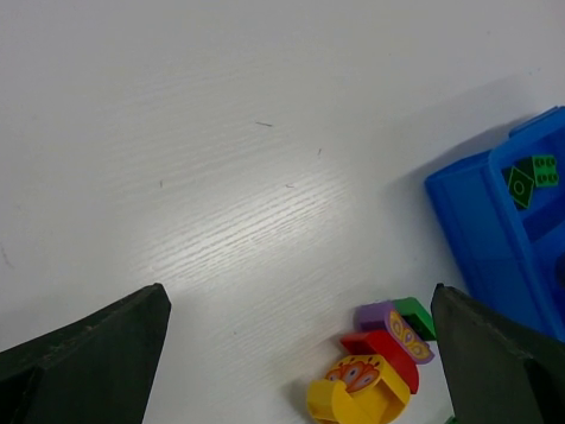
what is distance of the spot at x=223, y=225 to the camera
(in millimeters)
around 342mm
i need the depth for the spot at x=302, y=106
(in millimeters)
around 379mm
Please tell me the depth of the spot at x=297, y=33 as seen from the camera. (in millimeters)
around 386mm
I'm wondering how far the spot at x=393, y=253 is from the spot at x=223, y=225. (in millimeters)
around 150mm
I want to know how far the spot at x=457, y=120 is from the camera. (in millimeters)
around 442mm
